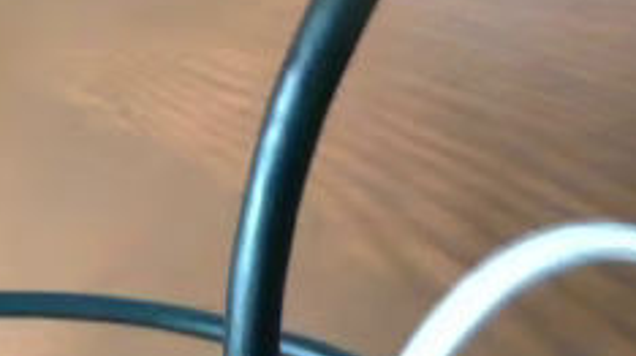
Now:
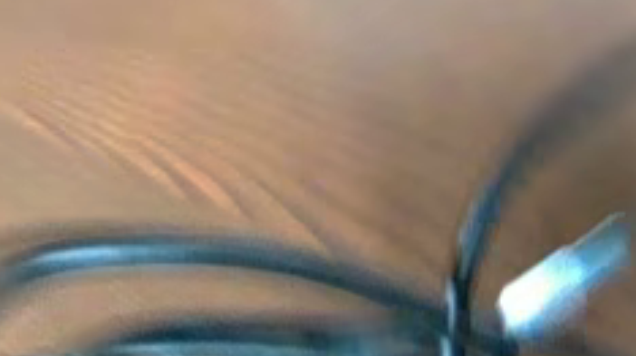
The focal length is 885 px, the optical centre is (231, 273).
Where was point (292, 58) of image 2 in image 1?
[380, 56]
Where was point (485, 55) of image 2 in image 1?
[597, 57]
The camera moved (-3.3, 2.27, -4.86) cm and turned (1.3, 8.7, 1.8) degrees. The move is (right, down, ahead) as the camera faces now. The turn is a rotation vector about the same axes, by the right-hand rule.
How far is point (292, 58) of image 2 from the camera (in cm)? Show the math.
Same point in image 1: (380, 56)
Lens distortion: small
With the camera's turn undone = (380, 56) rotated by (-1.3, -8.7, -1.8) degrees = (237, 78)
Disparity in x = 237 − 292 = -55 px
Pixels from centre = 237 − 231 = 6 px
Depth = (focal length × move right − pixels from centre × move ahead) / disparity = (885 × (-3.3) − 6 × (-4.86)) / (-55) = (-2920.5 − (-29.16)) / (-55) = -2891.34 / (-55) = 52.6 cm
